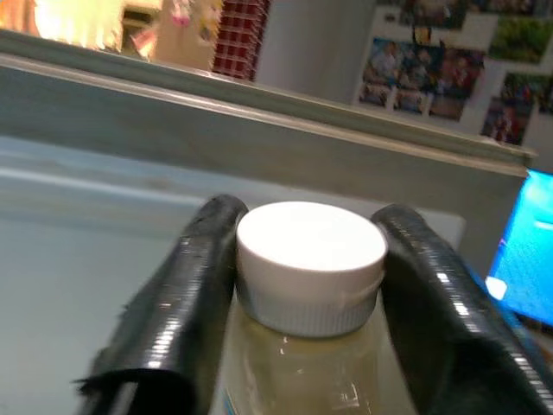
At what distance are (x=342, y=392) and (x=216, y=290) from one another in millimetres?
42

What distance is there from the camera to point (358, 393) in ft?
0.270

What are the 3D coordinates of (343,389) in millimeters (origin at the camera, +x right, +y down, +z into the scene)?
(15, 43, 80)

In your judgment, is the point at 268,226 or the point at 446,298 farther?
the point at 268,226

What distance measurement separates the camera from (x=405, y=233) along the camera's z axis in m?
0.077

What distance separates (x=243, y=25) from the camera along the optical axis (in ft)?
3.815

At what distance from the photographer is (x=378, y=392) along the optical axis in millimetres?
88

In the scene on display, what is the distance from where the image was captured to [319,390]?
79mm

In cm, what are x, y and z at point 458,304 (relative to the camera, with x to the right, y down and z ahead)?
(3.1, 1.7, 6.0)

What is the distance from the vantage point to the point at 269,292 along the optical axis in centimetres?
7.2

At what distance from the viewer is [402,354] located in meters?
0.073

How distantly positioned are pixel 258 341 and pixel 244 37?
4.069ft

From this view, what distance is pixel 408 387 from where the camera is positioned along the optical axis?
0.072m

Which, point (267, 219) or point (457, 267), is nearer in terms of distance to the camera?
point (457, 267)

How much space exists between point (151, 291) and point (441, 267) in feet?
0.173

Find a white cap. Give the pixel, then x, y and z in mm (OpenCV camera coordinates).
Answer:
(309, 255), at (7, 11, 73)
